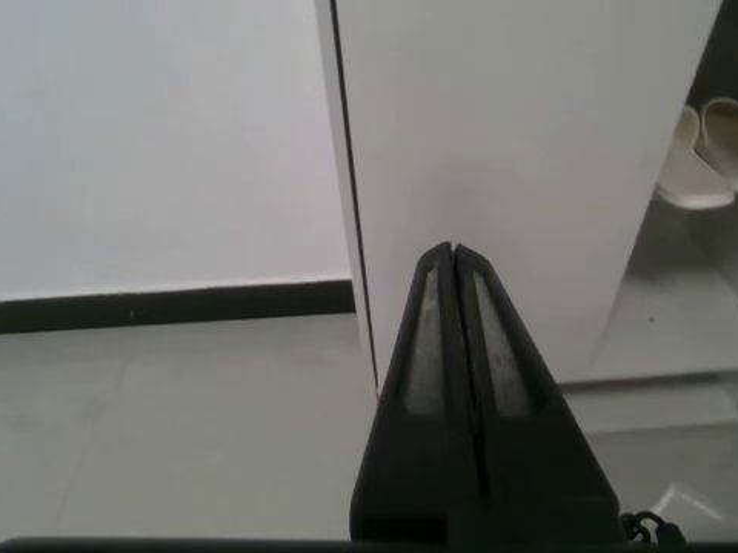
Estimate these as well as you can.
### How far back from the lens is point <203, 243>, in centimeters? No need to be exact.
69 centimeters

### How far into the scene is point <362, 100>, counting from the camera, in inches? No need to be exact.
12 inches

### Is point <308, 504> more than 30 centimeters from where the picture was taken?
Yes

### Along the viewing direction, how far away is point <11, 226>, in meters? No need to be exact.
0.67 meters

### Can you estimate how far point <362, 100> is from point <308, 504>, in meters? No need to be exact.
0.45 meters

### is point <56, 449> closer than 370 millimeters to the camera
No

